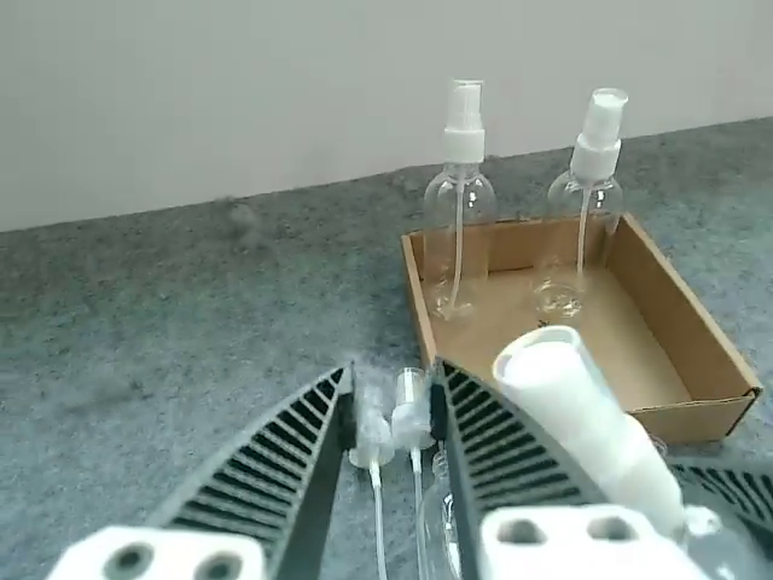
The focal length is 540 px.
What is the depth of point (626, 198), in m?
0.447
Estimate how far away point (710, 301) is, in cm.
35.6
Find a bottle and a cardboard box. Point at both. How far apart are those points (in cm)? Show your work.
Bottle: pixel (460, 199), depth ~ 30.1 cm
Cardboard box: pixel (672, 367), depth ~ 31.4 cm
Difference across the image ~ 15.5 cm
Depth difference = 31.4 - 30.1 = 1.3 cm
Straight-line distance = sqrt(difference across the image**2 + depth difference**2) = sqrt(15.5**2 + 1.3**2) = 15.6 cm
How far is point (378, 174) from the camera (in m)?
0.490
